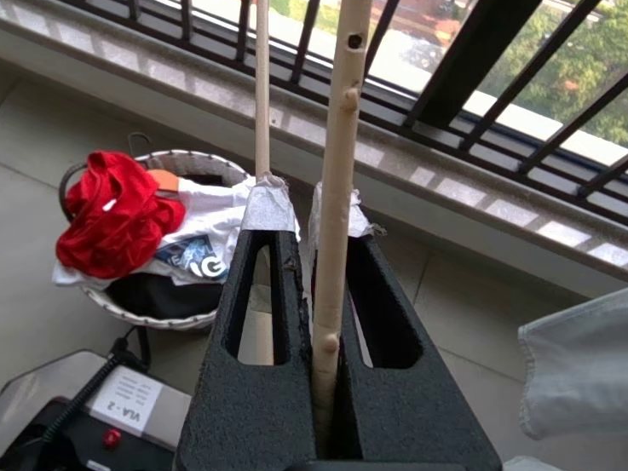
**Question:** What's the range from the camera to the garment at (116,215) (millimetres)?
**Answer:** about 903 millimetres

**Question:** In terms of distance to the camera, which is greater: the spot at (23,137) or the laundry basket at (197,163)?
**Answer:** the spot at (23,137)

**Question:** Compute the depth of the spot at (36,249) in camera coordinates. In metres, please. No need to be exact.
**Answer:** about 1.29 metres

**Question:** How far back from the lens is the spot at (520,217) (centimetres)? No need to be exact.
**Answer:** about 121 centimetres

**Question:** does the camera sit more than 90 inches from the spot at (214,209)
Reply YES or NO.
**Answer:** NO

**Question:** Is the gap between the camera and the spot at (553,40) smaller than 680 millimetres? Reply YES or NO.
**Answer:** NO

